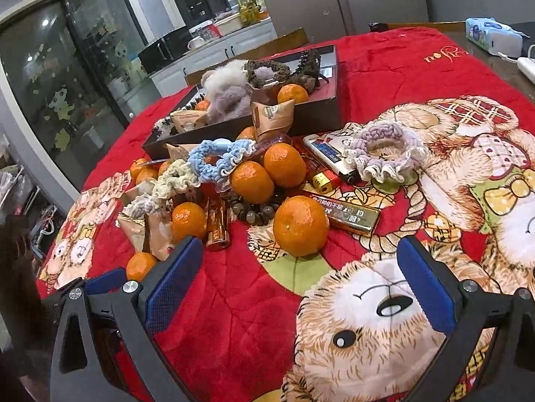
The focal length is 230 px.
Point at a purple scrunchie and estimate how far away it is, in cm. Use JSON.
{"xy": [387, 151], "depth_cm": 19.8}
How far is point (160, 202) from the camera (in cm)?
18.5
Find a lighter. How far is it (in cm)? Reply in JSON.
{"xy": [325, 181], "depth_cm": 18.7}
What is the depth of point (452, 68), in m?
0.275
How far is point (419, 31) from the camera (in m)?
0.426
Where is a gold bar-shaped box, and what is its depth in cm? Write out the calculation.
Location: (349, 213)
Edge pixels: (334, 227), (341, 200)
Apparent size = sqrt((341 - 334)^2 + (227 - 200)^2) = 28 px
Physical size: about 2.1 cm
Depth = focal length * physical size / apparent size = 230 * 2.1 / 28 = 17.2 cm
